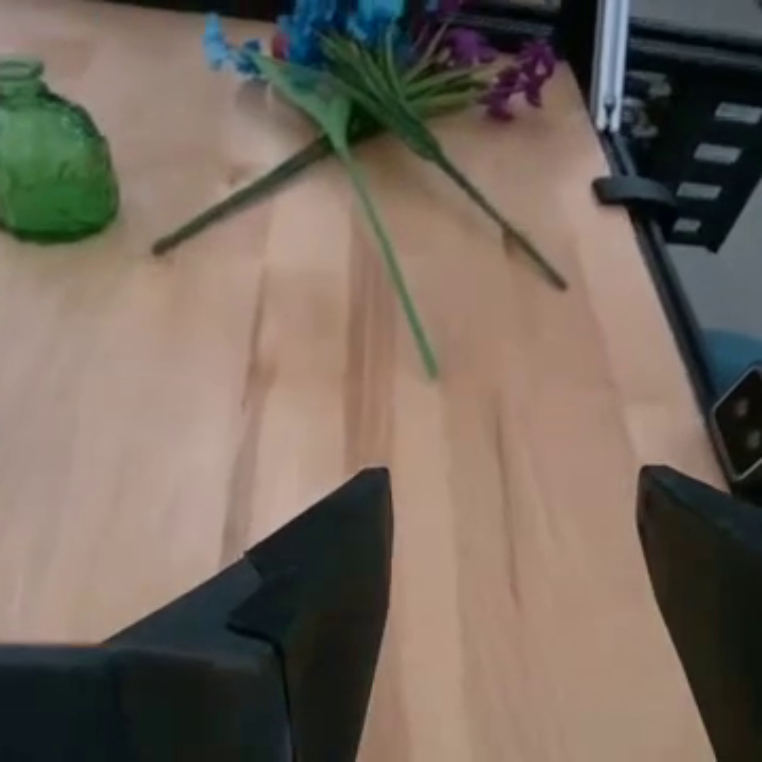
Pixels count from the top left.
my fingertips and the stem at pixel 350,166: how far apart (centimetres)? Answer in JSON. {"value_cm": 37.6}
